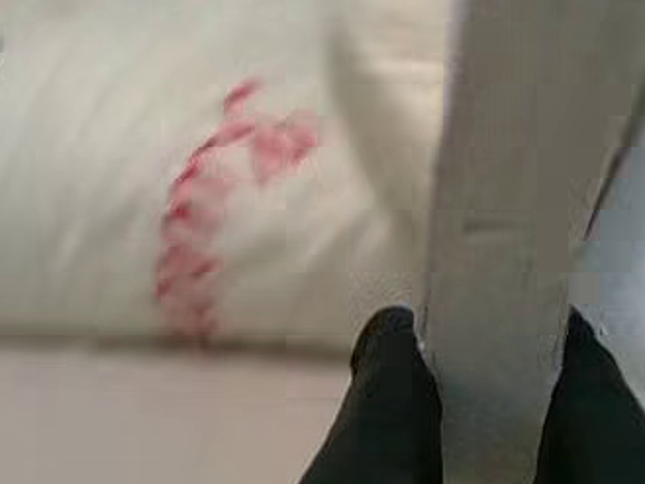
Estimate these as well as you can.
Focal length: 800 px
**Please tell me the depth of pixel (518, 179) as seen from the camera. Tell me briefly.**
Pixel (518, 179) is at a depth of 7.1 cm.

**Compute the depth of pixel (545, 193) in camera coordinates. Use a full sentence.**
The estimated depth of pixel (545, 193) from the camera is 7.1 cm.

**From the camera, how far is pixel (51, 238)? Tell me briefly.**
Pixel (51, 238) lies at roughly 32.2 cm from the camera.

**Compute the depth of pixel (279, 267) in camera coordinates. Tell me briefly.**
Along the camera's viewing axis, pixel (279, 267) is 29.2 cm out.

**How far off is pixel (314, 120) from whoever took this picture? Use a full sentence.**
In this image, the depth of pixel (314, 120) is roughly 29.5 cm.

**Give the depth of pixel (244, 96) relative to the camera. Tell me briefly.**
The camera's distance to pixel (244, 96) comes out to 30.6 cm.

